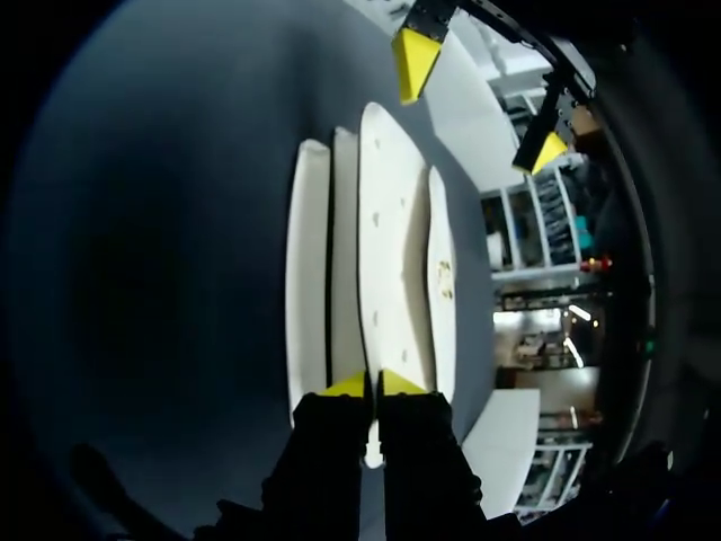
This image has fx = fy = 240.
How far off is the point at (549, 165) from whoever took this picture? Around 191.9 cm.
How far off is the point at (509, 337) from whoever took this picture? Around 381.2 cm.
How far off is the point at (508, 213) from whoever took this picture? Around 225.9 cm.
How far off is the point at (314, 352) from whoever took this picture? Around 13.1 cm.
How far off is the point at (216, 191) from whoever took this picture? Around 10.1 cm.
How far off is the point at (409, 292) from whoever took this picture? Around 13.6 cm.
